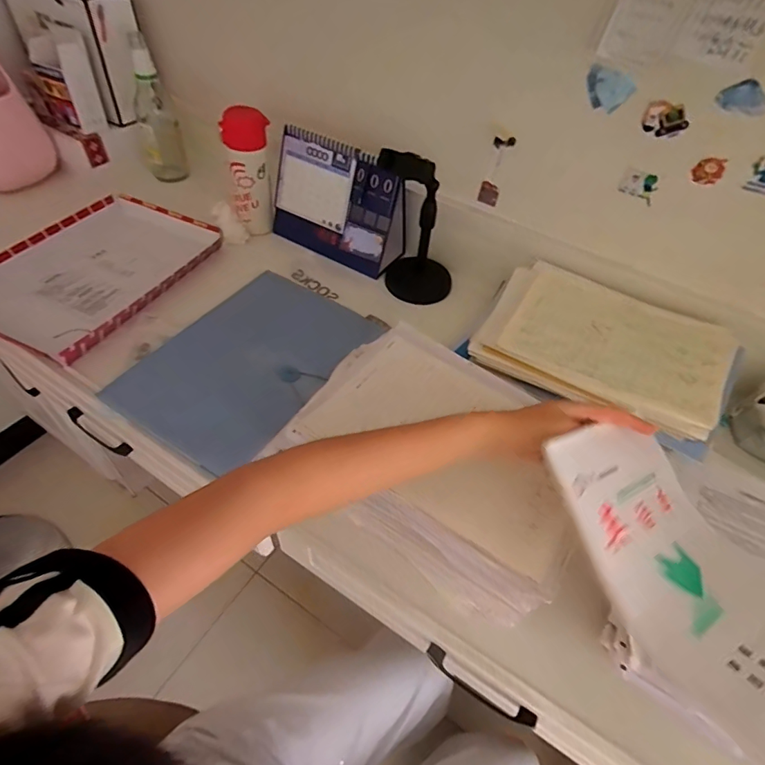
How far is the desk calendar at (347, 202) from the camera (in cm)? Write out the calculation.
Edges: (277, 177), (405, 233)
True span ~ 23.4 cm
Span in the image = sqrt((405 - 277)**2 + (233 - 177)**2) = 140 px
Focal length ~ 460 px
Distance = focal length * true span / span in the image = 460 * 23.4 / 140 = 76.9 cm
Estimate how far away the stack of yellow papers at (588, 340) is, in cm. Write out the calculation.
Edges: (493, 308), (729, 394)
True span ~ 33.1 cm
Span in the image = sqrt((729 - 493)**2 + (394 - 308)**2) = 251 px
Distance = focal length * true span / span in the image = 460 * 33.1 / 251 = 60.7 cm
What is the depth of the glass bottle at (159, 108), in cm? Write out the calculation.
Edges: (136, 31), (170, 182)
True span ~ 28.4 cm
Span in the image = sqrt((170 - 136)**2 + (182 - 31)**2) = 155 px
Distance = focal length * true span / span in the image = 460 * 28.4 / 155 = 84.3 cm
